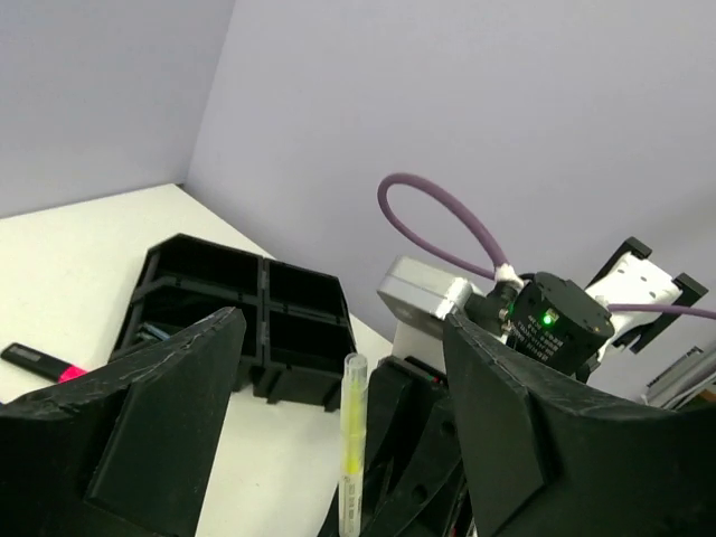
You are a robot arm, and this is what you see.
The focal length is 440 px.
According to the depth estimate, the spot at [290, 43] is 78.8 centimetres from the camera.
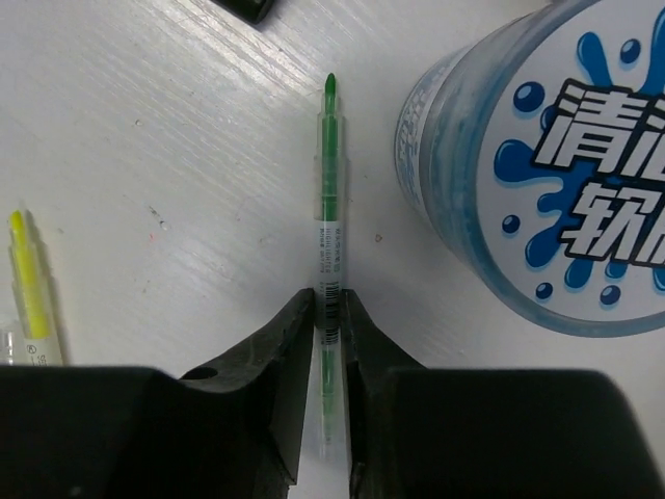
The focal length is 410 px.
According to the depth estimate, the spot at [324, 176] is 13.6 centimetres from the camera.
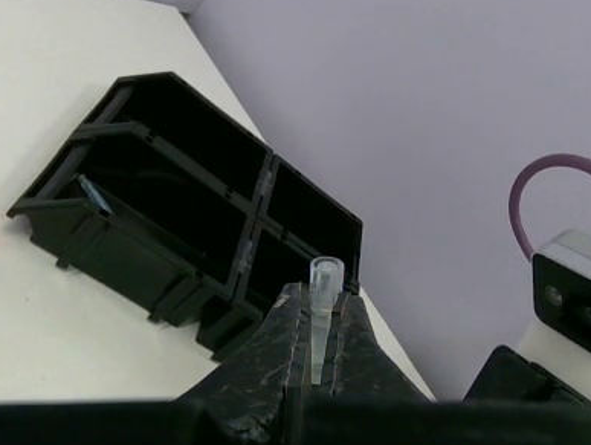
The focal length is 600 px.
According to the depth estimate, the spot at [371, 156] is 81.7 centimetres from the camera.
